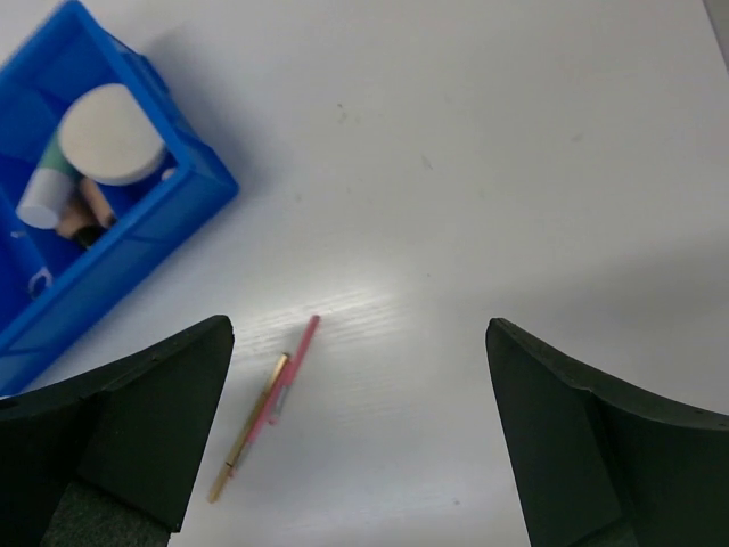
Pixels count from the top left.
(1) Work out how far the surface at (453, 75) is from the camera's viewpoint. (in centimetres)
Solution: 37.6 centimetres.
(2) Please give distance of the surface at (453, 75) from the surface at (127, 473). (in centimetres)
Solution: 37.2 centimetres.
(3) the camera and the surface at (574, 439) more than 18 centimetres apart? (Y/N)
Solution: N.
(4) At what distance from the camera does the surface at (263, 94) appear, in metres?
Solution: 0.416 metres.
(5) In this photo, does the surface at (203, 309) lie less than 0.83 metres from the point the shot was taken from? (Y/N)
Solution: Y.
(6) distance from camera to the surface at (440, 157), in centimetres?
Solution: 37.5 centimetres.
